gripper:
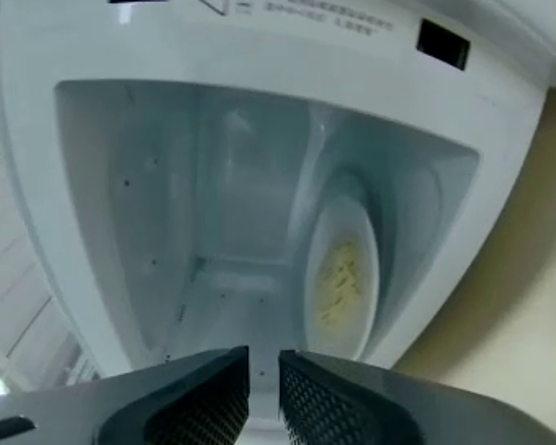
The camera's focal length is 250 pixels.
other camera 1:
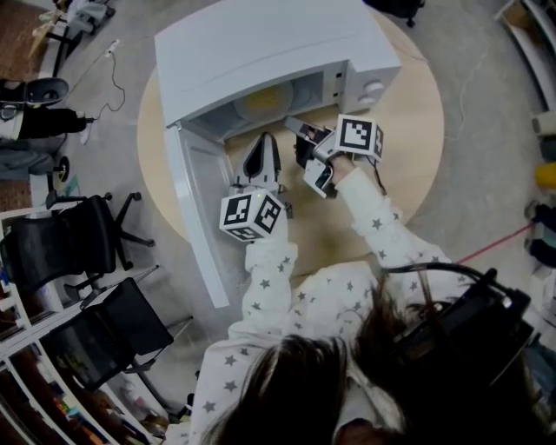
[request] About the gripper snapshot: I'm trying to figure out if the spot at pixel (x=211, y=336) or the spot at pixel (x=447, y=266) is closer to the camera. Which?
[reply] The spot at pixel (x=211, y=336) and the spot at pixel (x=447, y=266) differ in depth, and the closer of them is the spot at pixel (x=447, y=266).
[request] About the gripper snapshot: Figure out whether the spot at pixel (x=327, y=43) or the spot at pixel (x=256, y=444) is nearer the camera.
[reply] Checking the spot at pixel (x=256, y=444) against the spot at pixel (x=327, y=43), the one with less depth is the spot at pixel (x=327, y=43).
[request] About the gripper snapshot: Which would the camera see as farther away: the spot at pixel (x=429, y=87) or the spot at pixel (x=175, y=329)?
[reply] Between the spot at pixel (x=429, y=87) and the spot at pixel (x=175, y=329), the more distant from the lens is the spot at pixel (x=175, y=329).
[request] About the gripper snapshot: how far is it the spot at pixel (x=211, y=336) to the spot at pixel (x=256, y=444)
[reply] The spot at pixel (x=211, y=336) and the spot at pixel (x=256, y=444) are 146 mm apart.
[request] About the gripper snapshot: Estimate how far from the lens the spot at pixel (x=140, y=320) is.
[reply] The spot at pixel (x=140, y=320) appears at a camera distance of 182 mm.
